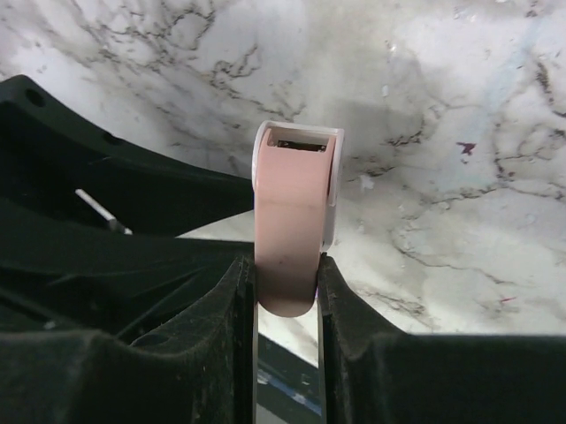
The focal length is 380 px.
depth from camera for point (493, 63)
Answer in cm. About 12.3 centimeters.
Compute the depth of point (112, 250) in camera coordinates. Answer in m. About 0.141 meters.
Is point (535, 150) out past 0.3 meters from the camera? Nope.
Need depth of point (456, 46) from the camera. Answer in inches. About 5.0 inches.
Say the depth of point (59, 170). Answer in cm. About 16.3 centimeters.
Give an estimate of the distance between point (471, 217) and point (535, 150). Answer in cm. About 3.8 centimeters.
